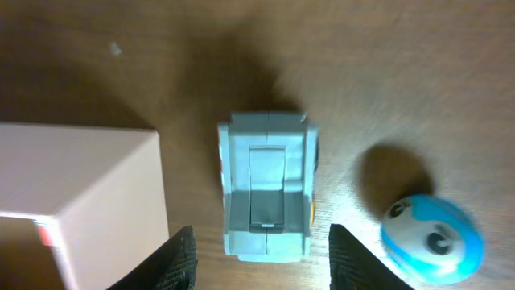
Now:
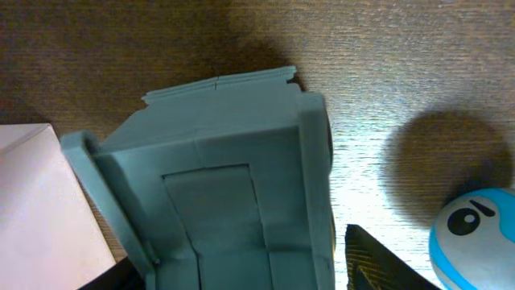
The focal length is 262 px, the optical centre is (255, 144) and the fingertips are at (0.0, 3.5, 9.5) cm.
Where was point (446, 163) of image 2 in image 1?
[390, 179]
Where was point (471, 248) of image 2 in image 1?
[397, 225]
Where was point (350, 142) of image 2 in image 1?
[332, 161]
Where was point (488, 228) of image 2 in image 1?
[405, 213]
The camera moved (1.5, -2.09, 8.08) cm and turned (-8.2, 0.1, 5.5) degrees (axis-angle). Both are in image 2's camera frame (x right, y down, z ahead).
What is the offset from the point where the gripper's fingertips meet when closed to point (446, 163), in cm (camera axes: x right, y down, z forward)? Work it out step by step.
Same point in image 1: (390, 179)
Lens distortion: small
Corrected for the turn = (390, 179) rotated by (8.2, -0.1, -5.5) degrees = (390, 128)
Disparity in x = 390 - 446 = -56 px
Pixels from centre = 390 - 255 = 135 px
Depth = (focal length * move right - pixels from centre * move ahead) / disparity = (262 * 1.5 - 135 * 8.08) / (-56) = (393 - 1090.8) / (-56) = -697.8 / (-56) = 12.5 cm
Right of the camera: about 9.3 cm
Down from the camera: about 0.9 cm
From the fingertips = (right, down, depth) - fingertips = (9.3, 0.9, 12.5) - (0.0, 3.5, 9.5) = (9.3, -2.6, 3.0) cm
Would closing now pinch that exact spot? no
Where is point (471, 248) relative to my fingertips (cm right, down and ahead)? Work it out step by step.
Same point in image 1: (397, 225)
Lens distortion: small
Corrected for the turn = (397, 225) rotated by (8.2, -0.1, -5.5) degrees = (397, 172)
Disparity in y = 172 - 248 = -76 px
Pixels from centre = 172 - 144 = 28 px
Depth = (focal length * move down - pixels from centre * move ahead) / disparity = (262 * (-2.09) - 28 * 8.08) / (-76) = (-547.58 - 226.24) / (-76) = -773.82 / (-76) = 10.2 cm
Right of the camera = (x - centre x) * depth / focal length = (471 - 255) * 10.2 / 262 = 8.4 cm
Down from the camera = (y - centre y) * depth / focal length = (248 - 144) * 10.2 / 262 = 4.0 cm
From the fingertips = (right, down, depth) - fingertips = (8.4, 4.0, 10.2) - (0.0, 3.5, 9.5) = (8.4, 0.5, 0.7) cm
Would closing now pinch that exact spot? no
